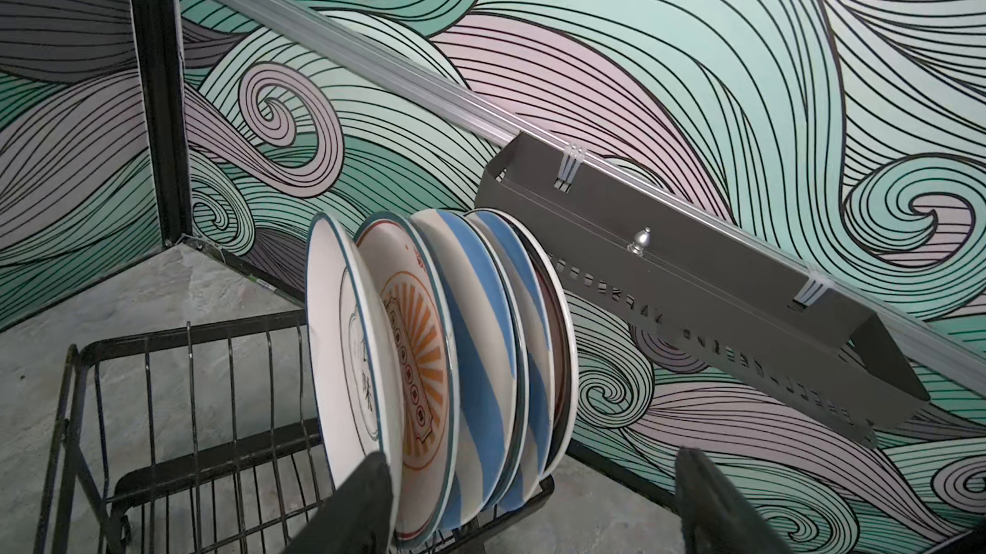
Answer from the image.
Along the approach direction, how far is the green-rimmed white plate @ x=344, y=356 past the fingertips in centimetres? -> roughly 18.8 cm
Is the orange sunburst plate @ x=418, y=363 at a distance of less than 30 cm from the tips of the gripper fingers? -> yes
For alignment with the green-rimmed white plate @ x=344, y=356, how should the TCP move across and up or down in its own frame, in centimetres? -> 14.0 cm to the left; 13.7 cm down
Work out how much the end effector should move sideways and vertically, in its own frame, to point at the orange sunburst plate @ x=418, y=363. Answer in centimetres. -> 6.5 cm to the left; 9.0 cm down
